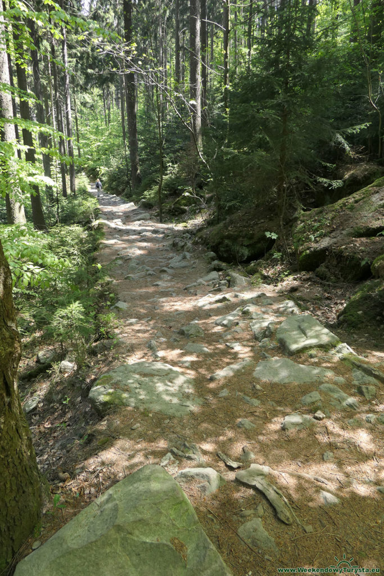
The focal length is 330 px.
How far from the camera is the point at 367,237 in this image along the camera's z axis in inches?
251

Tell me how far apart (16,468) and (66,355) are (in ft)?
10.9

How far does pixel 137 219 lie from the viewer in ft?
52.3

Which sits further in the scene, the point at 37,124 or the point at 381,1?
the point at 381,1

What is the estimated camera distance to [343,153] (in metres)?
8.83

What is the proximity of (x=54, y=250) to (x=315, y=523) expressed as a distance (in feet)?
22.0

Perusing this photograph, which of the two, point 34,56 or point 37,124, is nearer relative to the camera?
point 37,124

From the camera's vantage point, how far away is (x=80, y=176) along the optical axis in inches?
1243

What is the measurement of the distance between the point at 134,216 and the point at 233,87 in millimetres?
9874

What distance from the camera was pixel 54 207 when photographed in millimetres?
17281

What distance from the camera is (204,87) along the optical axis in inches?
799

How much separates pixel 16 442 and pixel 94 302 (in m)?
4.84

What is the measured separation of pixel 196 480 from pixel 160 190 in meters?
13.7

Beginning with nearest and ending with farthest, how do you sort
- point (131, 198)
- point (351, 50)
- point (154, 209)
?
1. point (351, 50)
2. point (154, 209)
3. point (131, 198)

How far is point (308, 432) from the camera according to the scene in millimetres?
2986

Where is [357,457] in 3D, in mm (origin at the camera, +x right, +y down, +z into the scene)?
(1356, 1386, 2668)

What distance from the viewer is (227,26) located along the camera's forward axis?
37.1 feet

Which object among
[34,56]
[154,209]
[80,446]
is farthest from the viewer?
[154,209]

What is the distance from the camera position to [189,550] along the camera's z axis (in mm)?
1781

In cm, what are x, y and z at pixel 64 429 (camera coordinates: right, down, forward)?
(-144, 160, 367)

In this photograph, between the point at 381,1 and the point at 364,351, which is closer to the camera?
the point at 364,351

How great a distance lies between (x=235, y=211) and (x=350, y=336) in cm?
666

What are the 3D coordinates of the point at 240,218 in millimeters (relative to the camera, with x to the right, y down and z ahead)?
(1455, -2066, 9680)
